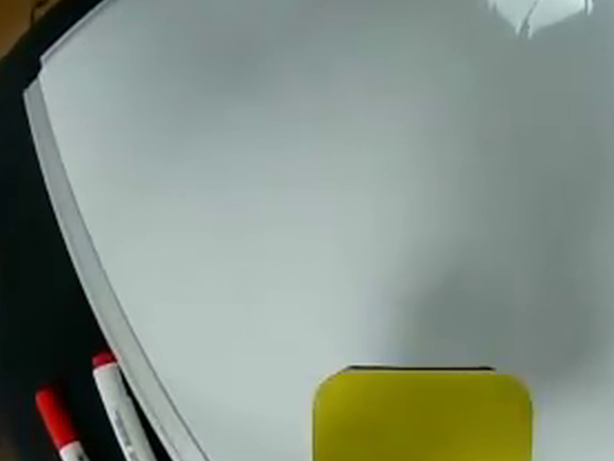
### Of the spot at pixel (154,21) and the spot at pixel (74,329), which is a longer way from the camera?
The spot at pixel (154,21)

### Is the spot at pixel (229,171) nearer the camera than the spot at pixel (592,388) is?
No

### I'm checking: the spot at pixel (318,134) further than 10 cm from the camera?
Yes

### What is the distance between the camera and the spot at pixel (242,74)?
25.6 cm

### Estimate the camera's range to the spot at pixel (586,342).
17.3 cm

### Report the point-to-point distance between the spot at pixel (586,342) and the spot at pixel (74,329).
27.1 cm

